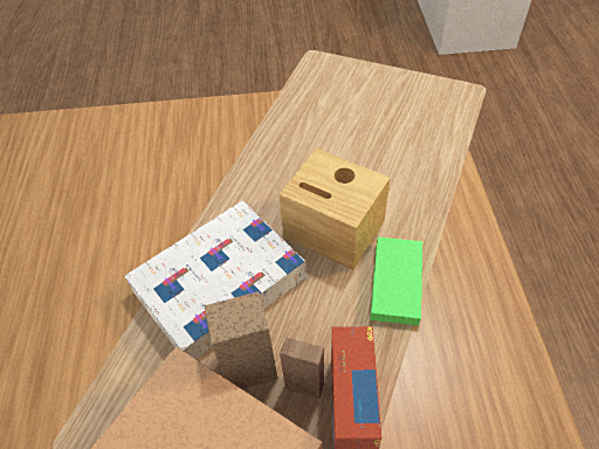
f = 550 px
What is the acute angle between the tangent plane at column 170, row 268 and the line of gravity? 90 degrees
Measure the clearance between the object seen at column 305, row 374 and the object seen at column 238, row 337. 1.0 centimetres
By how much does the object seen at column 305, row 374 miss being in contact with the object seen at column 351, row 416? 0.7 centimetres
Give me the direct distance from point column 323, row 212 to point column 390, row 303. 11.8 centimetres
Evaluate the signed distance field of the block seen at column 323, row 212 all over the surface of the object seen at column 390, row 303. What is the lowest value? 0.7 centimetres
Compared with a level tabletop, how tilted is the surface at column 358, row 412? 0 degrees
